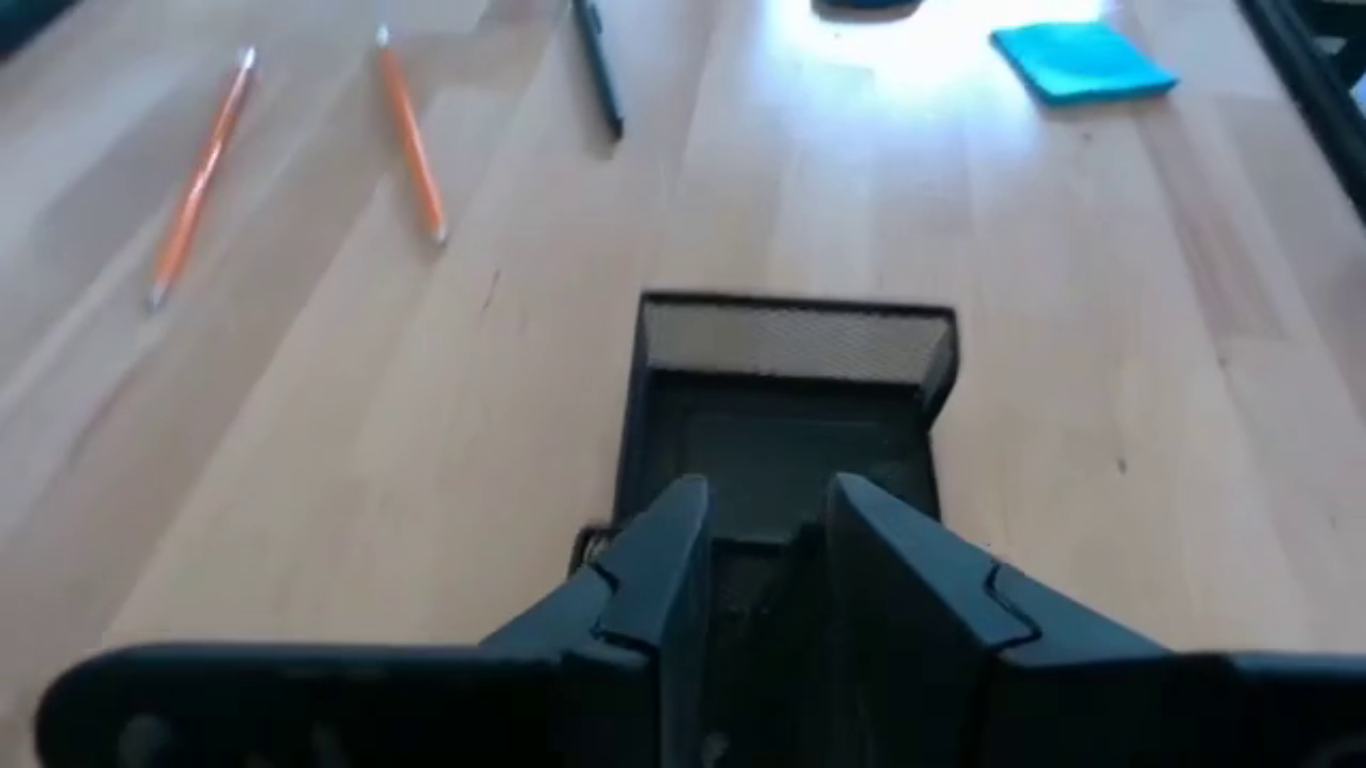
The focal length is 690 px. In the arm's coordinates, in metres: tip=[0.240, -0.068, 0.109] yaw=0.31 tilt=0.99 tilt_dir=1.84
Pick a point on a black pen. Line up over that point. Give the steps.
Black pen: at (594, 62)
Spot straight below the gripper: (700, 691)
Error right in the image ≈ -0.056 m
Error up in the image ≈ 0.329 m
Image right, in the arm's axes = (cos(yaw), sin(yaw)) = (cos(0.31), sin(0.31)) = (0.952, 0.305)
Image up, in the arm's axes = (-sin(yaw), cos(yaw)) = (-0.305, 0.952)
Move = error right × image right + error up × image up = -0.056 × (0.952, 0.305) + 0.329 × (-0.305, 0.952) = (-0.154, 0.296) m
Goal = tip + move = (0.240, -0.068) + (-0.154, 0.296) = (0.086, 0.228) m
Length of the move = √((-0.154)² + 0.296²) = 0.334 m
Lined up before the move (within 0.02 m)? 0.334 ≥ 0.02, so no
